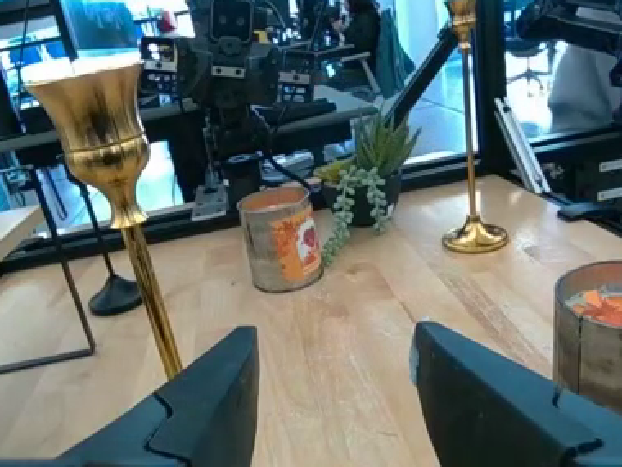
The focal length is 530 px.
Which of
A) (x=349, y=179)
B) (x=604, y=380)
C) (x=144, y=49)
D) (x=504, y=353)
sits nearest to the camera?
(x=604, y=380)

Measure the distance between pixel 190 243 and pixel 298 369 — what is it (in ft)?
1.18

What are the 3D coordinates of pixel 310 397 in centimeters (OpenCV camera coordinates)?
(-0.1, 11.7, 37.5)

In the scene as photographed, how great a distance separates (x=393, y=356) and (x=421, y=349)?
0.32 m

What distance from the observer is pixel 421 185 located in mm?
785

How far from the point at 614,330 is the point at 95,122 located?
24.3 cm

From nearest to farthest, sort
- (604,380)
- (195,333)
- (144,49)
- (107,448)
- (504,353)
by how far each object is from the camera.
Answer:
(107,448) → (604,380) → (504,353) → (195,333) → (144,49)

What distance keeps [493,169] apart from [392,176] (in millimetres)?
217

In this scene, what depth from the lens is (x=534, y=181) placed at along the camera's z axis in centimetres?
68.9

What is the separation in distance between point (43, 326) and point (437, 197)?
51.4cm

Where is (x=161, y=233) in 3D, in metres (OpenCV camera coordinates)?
(-0.215, 0.000, 0.749)

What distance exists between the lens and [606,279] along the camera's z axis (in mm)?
302

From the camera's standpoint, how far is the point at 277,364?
1.374ft

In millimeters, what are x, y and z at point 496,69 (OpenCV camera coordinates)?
(252, -222, 741)

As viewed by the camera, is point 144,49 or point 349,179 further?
point 349,179

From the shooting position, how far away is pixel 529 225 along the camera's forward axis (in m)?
0.59

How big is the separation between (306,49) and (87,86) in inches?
20.05

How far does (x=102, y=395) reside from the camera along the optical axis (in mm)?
417

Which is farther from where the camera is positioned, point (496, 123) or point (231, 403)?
point (496, 123)

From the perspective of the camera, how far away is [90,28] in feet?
3.43

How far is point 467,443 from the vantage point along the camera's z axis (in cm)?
8.2

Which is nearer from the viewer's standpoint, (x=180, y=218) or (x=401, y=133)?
(x=401, y=133)

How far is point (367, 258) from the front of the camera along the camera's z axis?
58.2cm
